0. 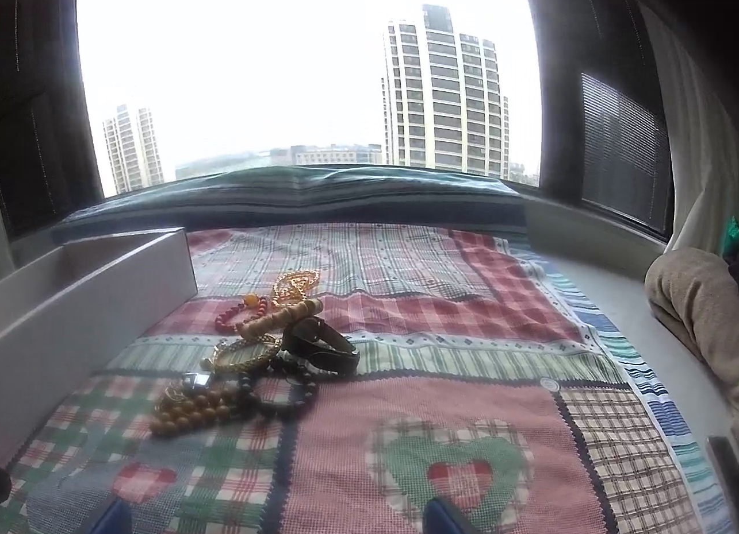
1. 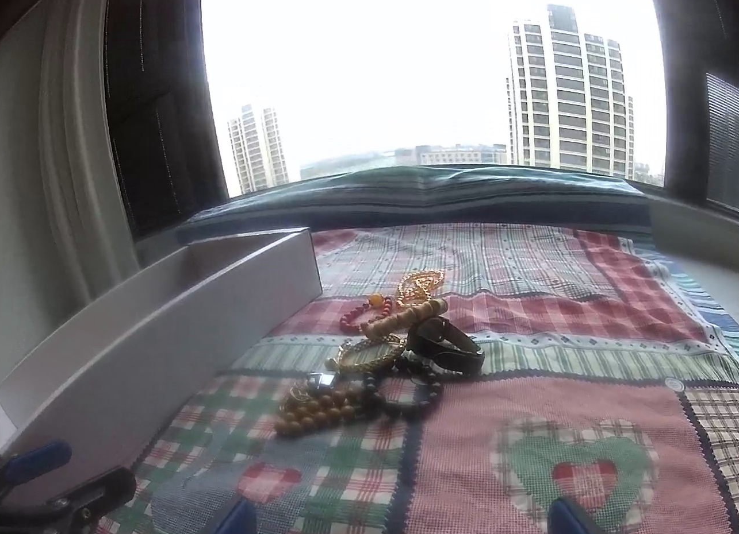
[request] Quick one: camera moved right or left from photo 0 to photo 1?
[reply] left
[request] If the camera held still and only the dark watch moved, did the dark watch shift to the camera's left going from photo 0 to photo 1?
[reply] no
